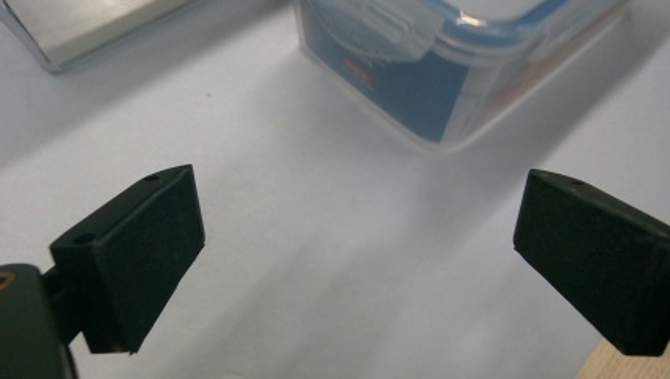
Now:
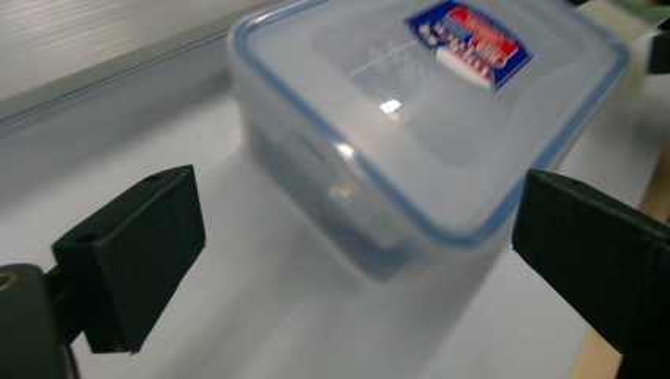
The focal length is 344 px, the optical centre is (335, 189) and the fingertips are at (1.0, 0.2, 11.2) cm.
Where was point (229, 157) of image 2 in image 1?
[289, 54]
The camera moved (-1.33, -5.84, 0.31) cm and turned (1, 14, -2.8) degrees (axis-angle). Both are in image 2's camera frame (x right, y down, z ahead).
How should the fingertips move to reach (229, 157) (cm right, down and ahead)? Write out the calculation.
In image 1: (289, 54)
Lens distortion: small
Corrected for the turn = (289, 54) rotated by (-1, -14, 2.8) degrees = (207, 48)
Shift in y = 48 - 157 = -109 px
Pixels from centre = 48 - 189 = -141 px
Depth = (focal length * move down - pixels from centre * move ahead) / shift = (344 * (-5.84) - (-141) * 0.31) / (-109) = (-2008.96 - (-43.71)) / (-109) = -1965.25 / (-109) = 18.0 cm
Right of the camera = (x - centre x) * depth / focal length = (229 - 335) * 18.0 / 344 = -5.5 cm
Down from the camera = (y - centre y) * depth / focal length = (157 - 189) * 18.0 / 344 = -1.7 cm
Offset = (right, down, depth) - fingertips = (-5.5, -1.7, 18.0) - (1.0, 0.2, 11.2) = (-6.5, -1.9, 6.8) cm
Between the fingers? no
